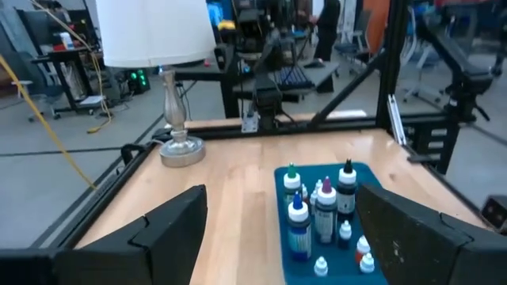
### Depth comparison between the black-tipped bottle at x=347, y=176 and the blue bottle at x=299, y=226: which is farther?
black-tipped bottle

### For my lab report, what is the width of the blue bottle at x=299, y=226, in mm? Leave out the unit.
31

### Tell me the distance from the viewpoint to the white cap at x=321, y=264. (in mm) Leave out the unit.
334

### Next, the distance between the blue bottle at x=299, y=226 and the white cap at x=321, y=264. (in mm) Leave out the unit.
53

